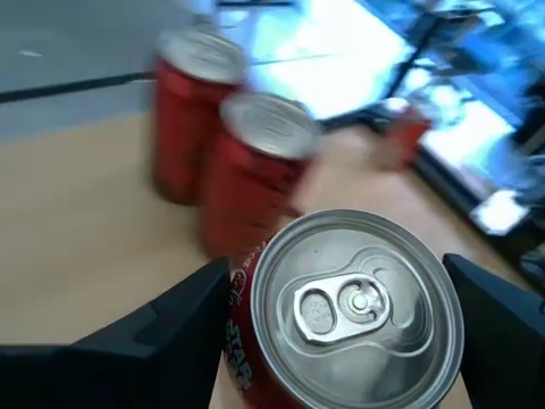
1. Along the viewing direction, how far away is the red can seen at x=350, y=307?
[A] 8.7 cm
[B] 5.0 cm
[A]
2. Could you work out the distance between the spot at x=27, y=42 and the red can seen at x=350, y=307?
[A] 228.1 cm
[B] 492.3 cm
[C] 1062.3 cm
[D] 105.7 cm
[A]
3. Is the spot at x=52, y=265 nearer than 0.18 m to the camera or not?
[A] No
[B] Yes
[A]
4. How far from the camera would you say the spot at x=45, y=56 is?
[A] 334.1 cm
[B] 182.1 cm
[B]
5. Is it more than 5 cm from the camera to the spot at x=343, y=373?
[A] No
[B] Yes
[B]
